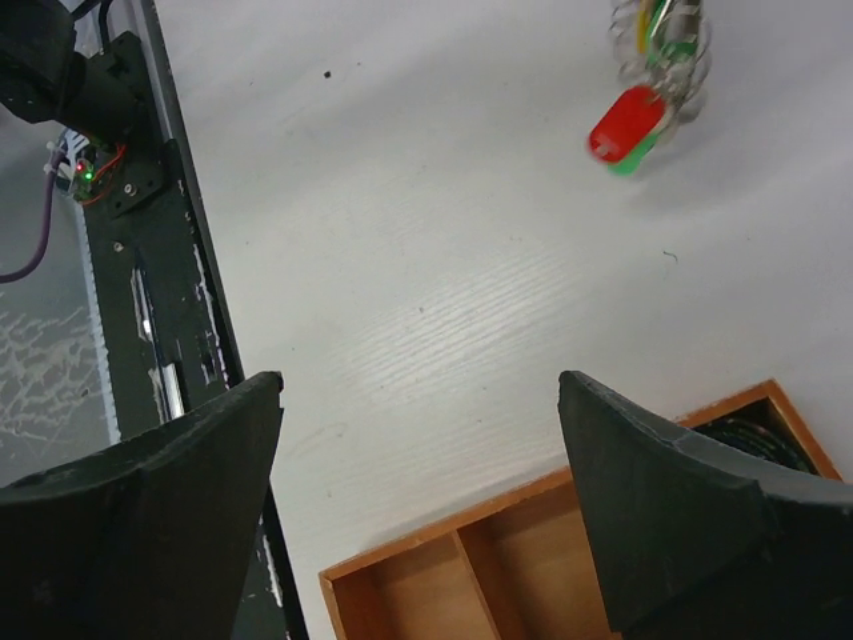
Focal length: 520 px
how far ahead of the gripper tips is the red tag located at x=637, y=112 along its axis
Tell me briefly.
Around 5.9 in forward.
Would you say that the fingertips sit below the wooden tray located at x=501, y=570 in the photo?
No.
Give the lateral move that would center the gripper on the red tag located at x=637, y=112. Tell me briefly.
Looks like 4.1 in to the right.
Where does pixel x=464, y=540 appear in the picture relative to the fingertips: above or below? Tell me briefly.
In the picture, pixel x=464, y=540 is below the fingertips.
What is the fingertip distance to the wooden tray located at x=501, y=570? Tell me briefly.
That's about 7.9 in.
